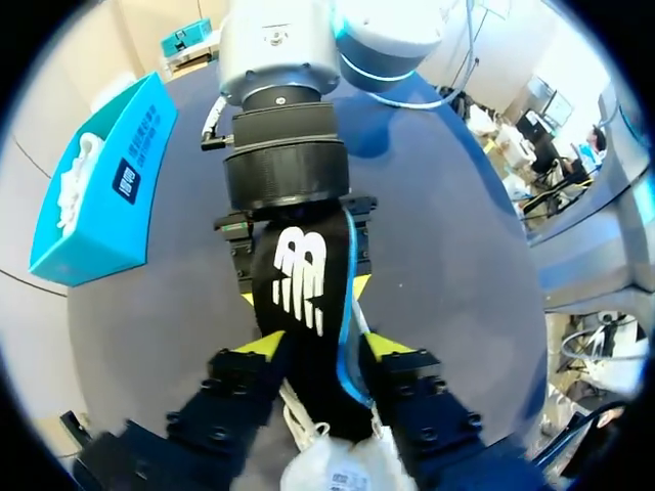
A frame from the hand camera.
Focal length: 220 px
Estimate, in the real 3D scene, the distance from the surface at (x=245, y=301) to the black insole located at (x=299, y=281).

15.0 centimetres.

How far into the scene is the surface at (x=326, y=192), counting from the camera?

9.4 centimetres.

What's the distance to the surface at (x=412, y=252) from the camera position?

25.8 centimetres.

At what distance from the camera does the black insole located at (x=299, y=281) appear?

11.2 centimetres.

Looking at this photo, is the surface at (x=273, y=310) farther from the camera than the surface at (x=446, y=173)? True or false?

False.

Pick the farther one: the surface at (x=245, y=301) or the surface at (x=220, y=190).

The surface at (x=220, y=190).

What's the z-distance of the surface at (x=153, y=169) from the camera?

26.6 centimetres.

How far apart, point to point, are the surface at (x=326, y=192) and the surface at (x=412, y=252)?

19.9 centimetres.

